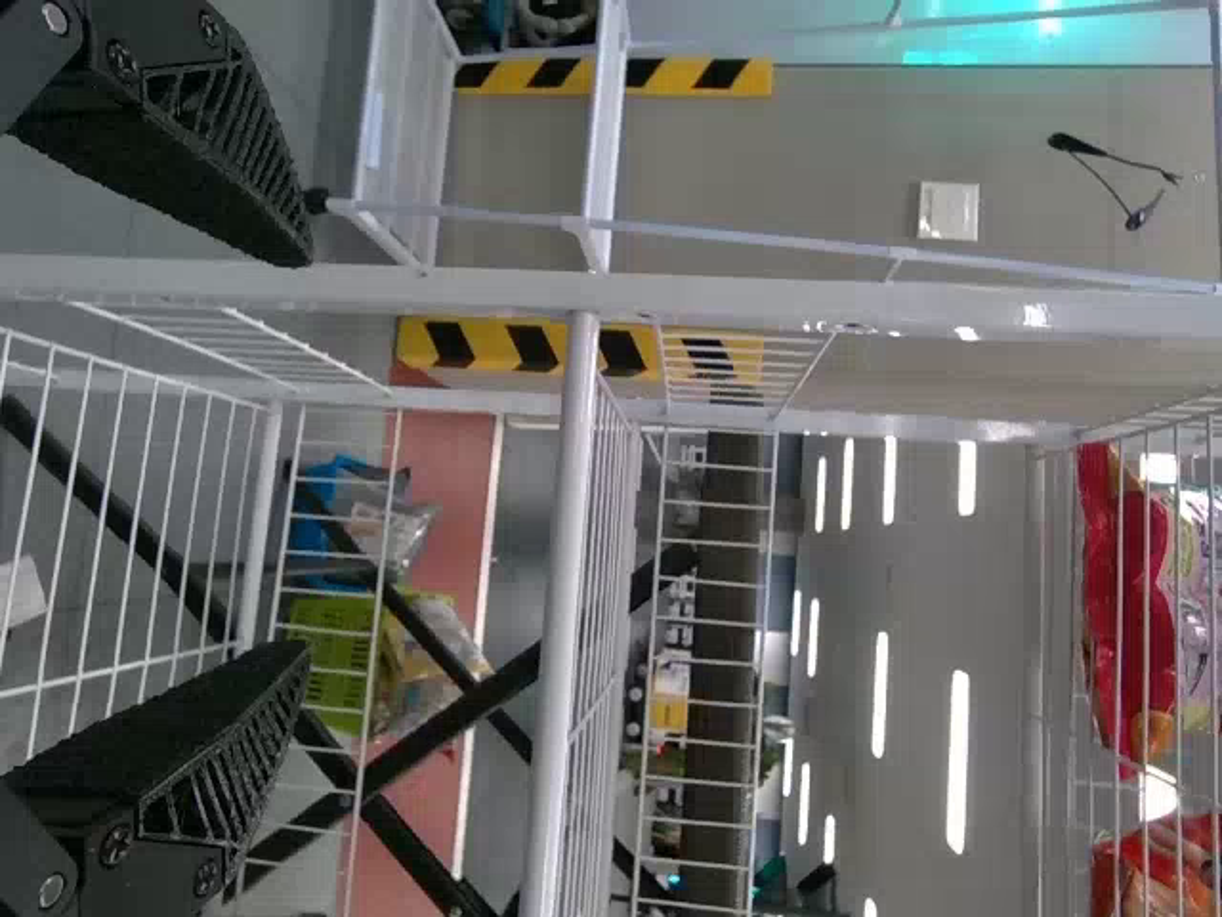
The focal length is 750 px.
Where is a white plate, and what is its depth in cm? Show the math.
Pixel: (949, 211)
Edges: (919, 210), (978, 213)
Span in pixels = √((978 - 919)² + (213 - 210)²) = 59 px
Actual span ≈ 11.8 cm
Depth = focal length × actual span / span in pixels = 750 × 11.8 / 59 = 150.0 cm
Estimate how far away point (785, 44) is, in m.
1.67
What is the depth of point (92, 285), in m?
0.31
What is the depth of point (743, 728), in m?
0.52
